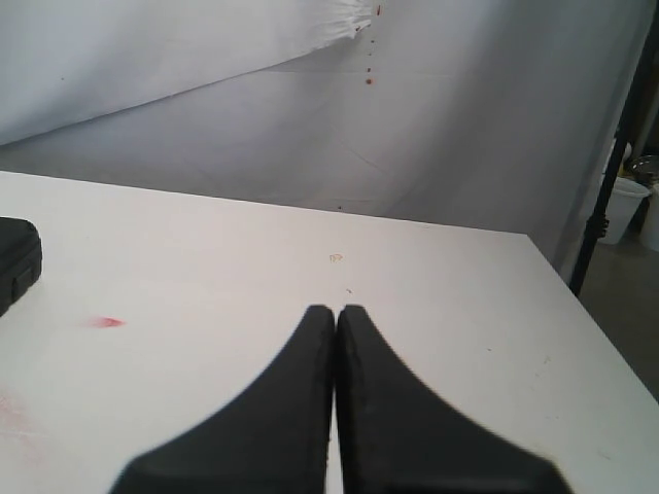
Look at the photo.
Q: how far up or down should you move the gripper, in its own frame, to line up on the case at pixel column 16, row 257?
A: down 10.5 cm
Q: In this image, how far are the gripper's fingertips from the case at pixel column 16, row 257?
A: 41.8 cm
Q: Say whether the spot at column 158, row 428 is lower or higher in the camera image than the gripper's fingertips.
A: lower
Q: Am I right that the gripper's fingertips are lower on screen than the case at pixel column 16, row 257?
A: yes
